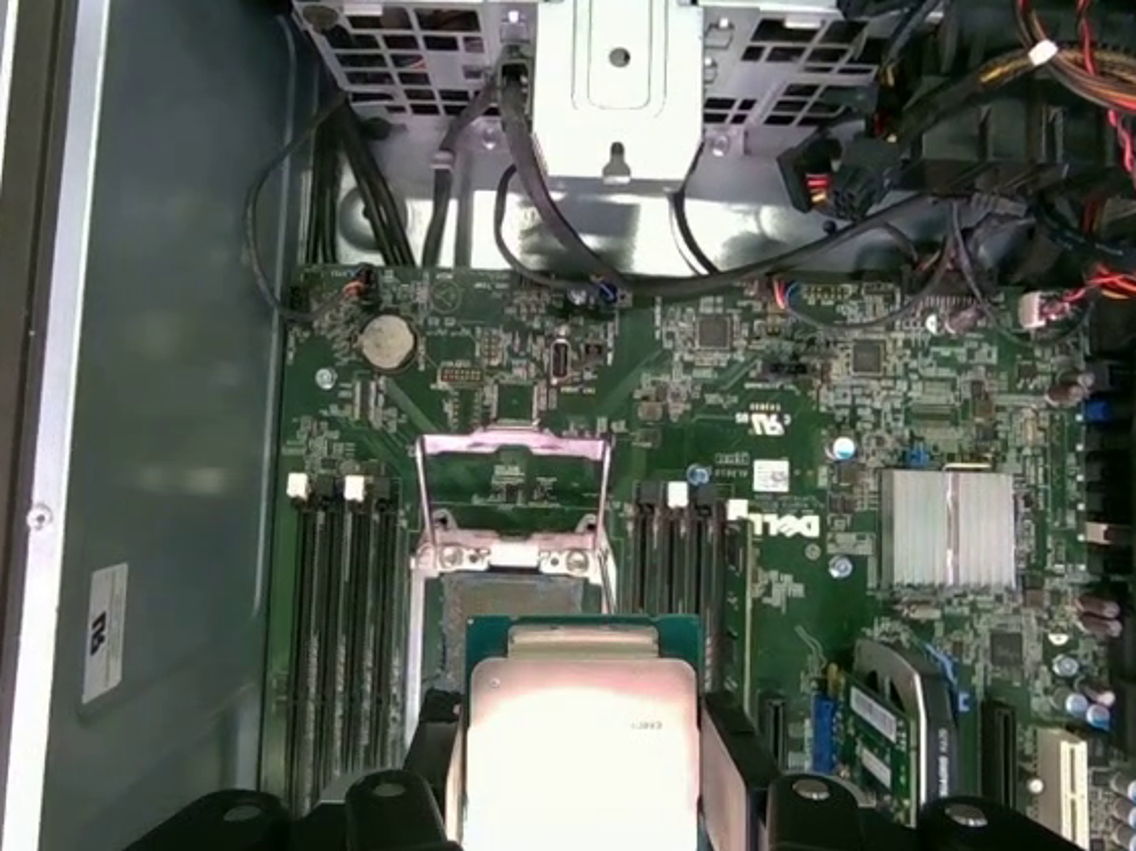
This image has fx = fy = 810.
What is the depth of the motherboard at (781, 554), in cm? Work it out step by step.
Physical size ≈ 30.0 cm
Edge pixels: (277, 530), (1083, 569)
Apparent size = √((1083 − 277)² + (569 − 530)²) = 807 px
Distance from the camera = focal length × physical size ÷ apparent size = 810 × 30.0 ÷ 807 = 30.1 cm
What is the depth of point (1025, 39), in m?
0.207
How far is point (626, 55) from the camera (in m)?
0.232
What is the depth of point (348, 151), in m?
0.322
